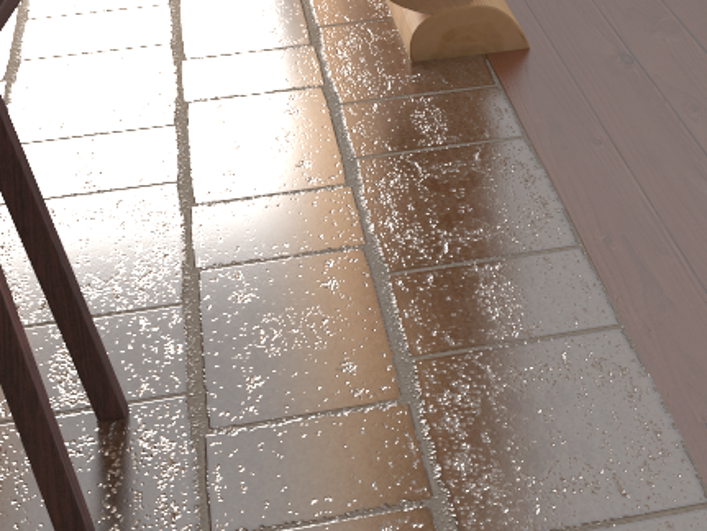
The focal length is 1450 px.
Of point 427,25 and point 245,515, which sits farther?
point 427,25

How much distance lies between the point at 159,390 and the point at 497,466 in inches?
26.0

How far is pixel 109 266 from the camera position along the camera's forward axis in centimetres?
313

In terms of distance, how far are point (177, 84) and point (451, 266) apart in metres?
1.19

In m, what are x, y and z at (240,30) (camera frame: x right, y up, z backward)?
(-0.32, 0.67, -4.15)

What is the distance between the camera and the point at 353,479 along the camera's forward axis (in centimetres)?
248

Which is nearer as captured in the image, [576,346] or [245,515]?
[245,515]

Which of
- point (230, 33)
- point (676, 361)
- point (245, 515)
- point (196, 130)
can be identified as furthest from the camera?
point (230, 33)

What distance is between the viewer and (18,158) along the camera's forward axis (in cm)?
236

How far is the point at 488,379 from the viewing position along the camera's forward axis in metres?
2.67

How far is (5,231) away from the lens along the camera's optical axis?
3.28 m

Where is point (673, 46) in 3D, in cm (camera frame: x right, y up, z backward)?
(86, 59, -384)

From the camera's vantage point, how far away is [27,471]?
8.47 ft

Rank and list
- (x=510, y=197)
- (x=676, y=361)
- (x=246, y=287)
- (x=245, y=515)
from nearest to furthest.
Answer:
(x=245, y=515) → (x=676, y=361) → (x=246, y=287) → (x=510, y=197)

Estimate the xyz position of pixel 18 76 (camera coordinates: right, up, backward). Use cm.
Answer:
(-89, 51, -399)

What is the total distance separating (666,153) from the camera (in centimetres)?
334

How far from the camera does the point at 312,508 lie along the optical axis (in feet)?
7.97

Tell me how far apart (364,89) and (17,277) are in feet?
3.53

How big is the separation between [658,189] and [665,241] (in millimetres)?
223

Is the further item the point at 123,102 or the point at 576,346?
the point at 123,102

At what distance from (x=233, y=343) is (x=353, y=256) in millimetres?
362

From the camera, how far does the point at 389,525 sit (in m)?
2.38

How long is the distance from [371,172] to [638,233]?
0.67 m
